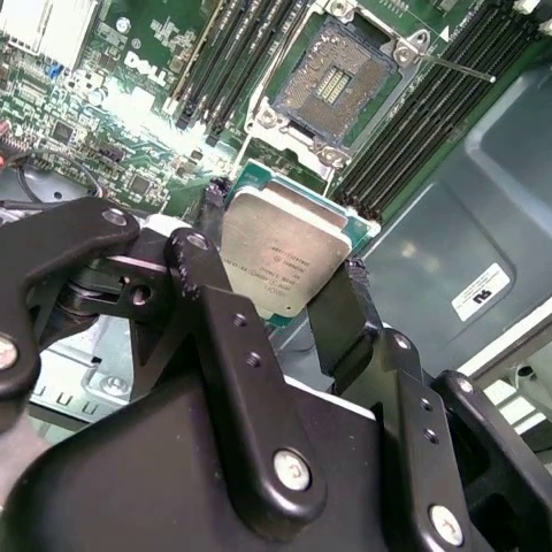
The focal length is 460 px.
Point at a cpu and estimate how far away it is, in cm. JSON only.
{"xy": [281, 254], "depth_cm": 14.7}
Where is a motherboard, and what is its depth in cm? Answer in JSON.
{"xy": [148, 108], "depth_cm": 28.3}
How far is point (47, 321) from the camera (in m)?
0.10
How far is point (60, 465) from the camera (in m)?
0.06
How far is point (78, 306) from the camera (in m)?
0.10
